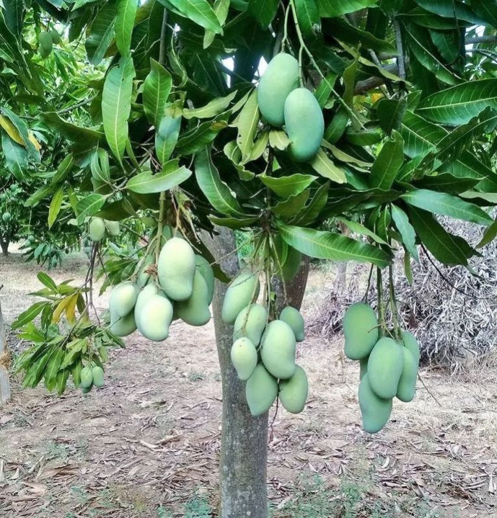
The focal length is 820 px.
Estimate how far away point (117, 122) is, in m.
1.42
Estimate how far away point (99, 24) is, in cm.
168.1
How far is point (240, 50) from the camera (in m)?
1.62
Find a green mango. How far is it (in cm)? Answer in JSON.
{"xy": [277, 87], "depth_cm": 138.9}
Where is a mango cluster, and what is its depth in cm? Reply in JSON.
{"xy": [264, 348], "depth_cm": 143.0}
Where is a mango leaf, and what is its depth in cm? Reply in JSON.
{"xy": [331, 245], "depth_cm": 136.6}
